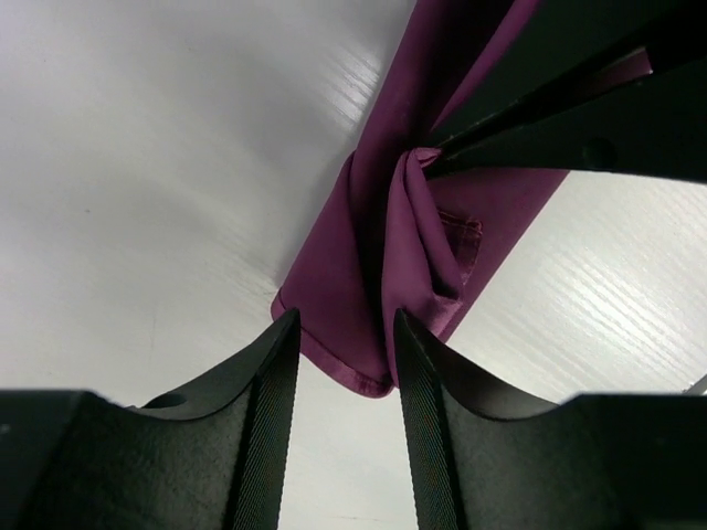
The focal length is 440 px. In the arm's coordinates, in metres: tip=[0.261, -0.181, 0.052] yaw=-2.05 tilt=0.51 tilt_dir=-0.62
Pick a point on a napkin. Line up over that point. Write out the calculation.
Napkin: at (333, 277)
Spot straight below the gripper: (340, 294)
Error right in the picture ≈ -0.002 m
Error up in the picture ≈ 0.007 m
Picture right, in the arm's axes = (cos(yaw), sin(yaw)) = (cos(-2.05), sin(-2.05)) = (-0.461, -0.887)
Picture up, in the arm's axes = (-sin(yaw), cos(yaw)) = (0.887, -0.461)
Move = error right × picture right + error up × picture up = -0.002 × (-0.461, -0.887) + 0.007 × (0.887, -0.461) = (0.007, -0.001) m
Goal = tip + move = (0.261, -0.181) + (0.007, -0.001) = (0.268, -0.182) m
Length of the move = √(0.007² + (-0.001)²) = 0.007 m
Lined up to begin with (within 0.02 m)? 0.007 < 0.02, so yes
